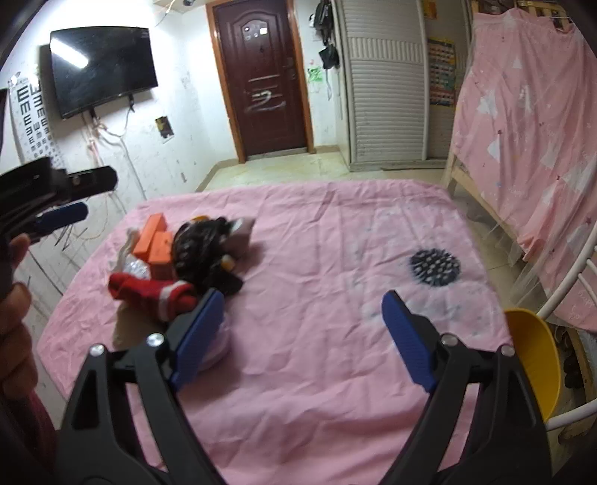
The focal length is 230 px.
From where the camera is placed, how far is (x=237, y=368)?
14.6 cm

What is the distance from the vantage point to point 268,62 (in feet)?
6.32

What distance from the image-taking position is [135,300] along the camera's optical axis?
0.395ft

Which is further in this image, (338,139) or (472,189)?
(338,139)

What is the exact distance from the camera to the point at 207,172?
2.31 meters

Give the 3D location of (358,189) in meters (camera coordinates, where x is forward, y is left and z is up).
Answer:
(0.302, -0.076, 0.063)

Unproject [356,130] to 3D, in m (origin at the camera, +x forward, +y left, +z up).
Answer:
(1.789, -0.461, 0.897)

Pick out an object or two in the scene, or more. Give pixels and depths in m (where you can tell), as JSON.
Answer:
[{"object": "dark patterned disc", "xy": [434, 266], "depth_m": 0.195}, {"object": "yellow bin", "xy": [537, 358]}]

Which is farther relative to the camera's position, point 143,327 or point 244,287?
point 244,287

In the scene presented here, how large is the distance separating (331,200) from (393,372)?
21.7cm

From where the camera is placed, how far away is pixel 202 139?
2.19 m

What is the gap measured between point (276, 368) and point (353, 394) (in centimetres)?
5.9

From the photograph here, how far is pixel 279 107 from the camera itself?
224.8cm

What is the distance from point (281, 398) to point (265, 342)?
0.05 meters

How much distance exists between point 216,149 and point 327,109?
4.417 ft

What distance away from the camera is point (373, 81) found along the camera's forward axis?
4.897ft

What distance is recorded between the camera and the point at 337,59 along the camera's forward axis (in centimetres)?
140.0

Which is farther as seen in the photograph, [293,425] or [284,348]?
[284,348]
